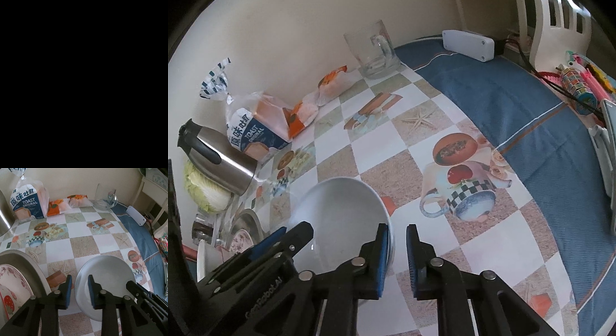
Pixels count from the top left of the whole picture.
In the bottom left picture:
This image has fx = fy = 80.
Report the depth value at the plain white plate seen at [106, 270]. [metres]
0.155 metres.

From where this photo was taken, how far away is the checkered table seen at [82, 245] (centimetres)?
20.7 centimetres.

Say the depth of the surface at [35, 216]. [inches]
9.0 inches.

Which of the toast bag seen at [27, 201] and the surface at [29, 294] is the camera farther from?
The toast bag seen at [27, 201].

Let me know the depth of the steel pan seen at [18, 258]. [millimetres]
112 millimetres.

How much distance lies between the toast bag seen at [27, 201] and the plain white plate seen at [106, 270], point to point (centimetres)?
29.5 centimetres.

